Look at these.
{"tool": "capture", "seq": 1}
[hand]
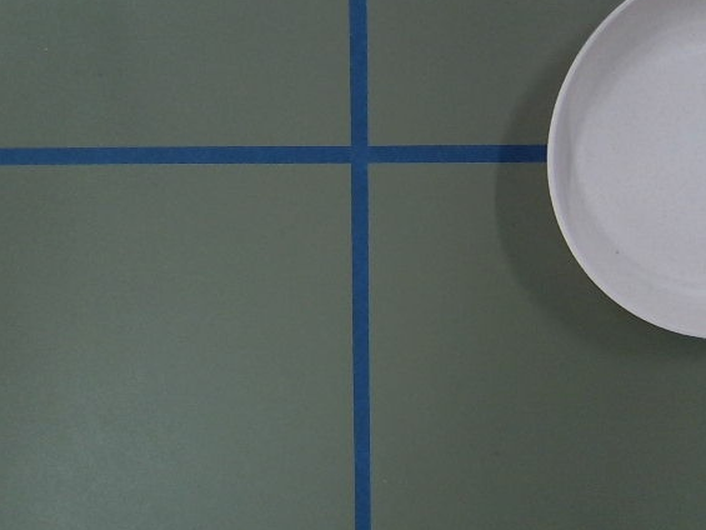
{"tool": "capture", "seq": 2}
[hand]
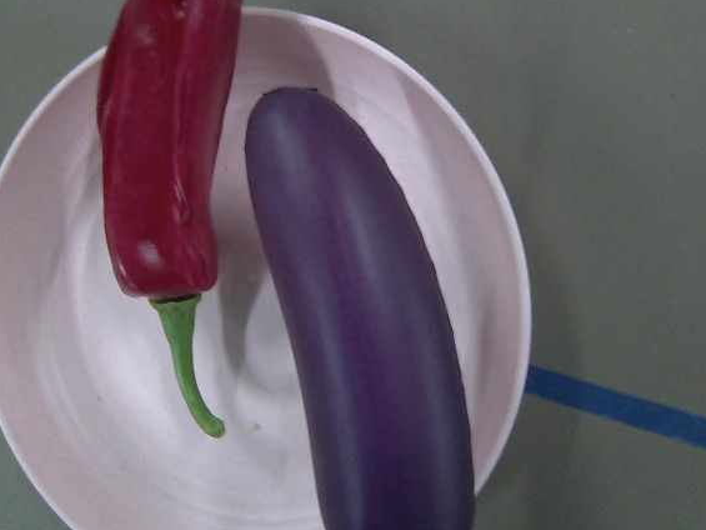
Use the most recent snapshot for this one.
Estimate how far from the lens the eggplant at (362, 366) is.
148 mm
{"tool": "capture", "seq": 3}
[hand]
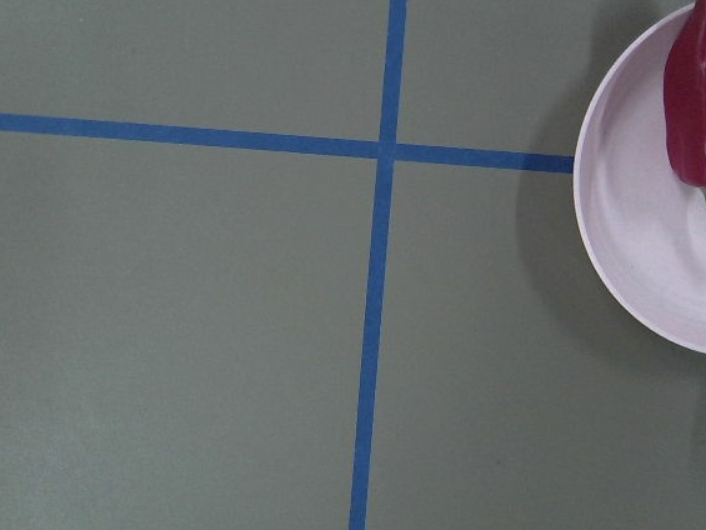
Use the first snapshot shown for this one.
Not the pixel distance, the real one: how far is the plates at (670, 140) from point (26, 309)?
379 mm
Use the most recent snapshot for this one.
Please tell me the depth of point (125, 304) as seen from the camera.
354 mm
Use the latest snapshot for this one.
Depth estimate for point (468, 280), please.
349 mm
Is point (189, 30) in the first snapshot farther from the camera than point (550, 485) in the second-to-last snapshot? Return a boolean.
True
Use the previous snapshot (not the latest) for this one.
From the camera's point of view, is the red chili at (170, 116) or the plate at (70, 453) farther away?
The plate
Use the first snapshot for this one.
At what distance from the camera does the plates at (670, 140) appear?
304 mm
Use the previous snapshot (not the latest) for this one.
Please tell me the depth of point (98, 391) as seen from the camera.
236 mm
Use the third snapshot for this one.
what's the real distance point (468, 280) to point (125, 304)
208 mm
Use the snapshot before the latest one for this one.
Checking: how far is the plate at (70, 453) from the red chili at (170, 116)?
139 mm
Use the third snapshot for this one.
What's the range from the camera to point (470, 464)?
359 mm
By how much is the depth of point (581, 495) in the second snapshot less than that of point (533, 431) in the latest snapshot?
154 mm
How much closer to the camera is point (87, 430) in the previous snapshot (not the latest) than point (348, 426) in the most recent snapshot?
126 mm
